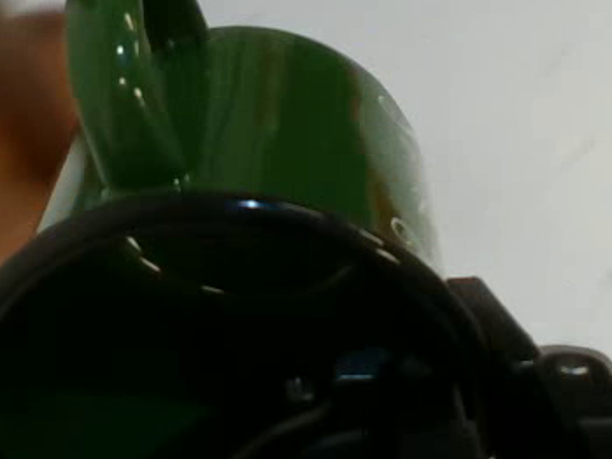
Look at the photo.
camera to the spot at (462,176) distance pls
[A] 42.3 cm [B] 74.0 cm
A
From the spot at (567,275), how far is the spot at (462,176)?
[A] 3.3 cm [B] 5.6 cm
B
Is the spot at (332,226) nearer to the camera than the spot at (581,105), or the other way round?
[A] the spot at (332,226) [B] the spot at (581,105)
A
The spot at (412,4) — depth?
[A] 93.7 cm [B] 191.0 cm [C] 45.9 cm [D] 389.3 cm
C
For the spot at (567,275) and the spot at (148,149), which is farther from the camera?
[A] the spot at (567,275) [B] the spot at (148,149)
A
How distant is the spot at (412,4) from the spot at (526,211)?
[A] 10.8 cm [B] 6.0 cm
A
